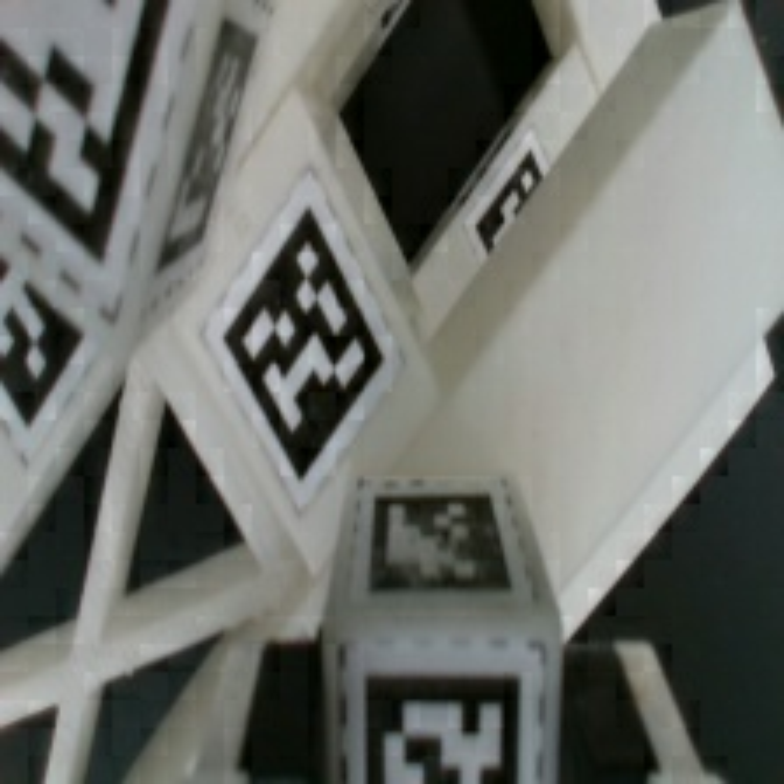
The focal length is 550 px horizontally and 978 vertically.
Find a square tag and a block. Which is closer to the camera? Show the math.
Square tag: at (299, 337), depth ≈ 10.0 cm
Block: at (442, 628), depth ≈ 6.6 cm
Depths: 6.6 < 10.0
Closer: block
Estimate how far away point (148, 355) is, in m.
0.107
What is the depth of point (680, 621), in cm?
22.8
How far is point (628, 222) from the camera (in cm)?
9.8
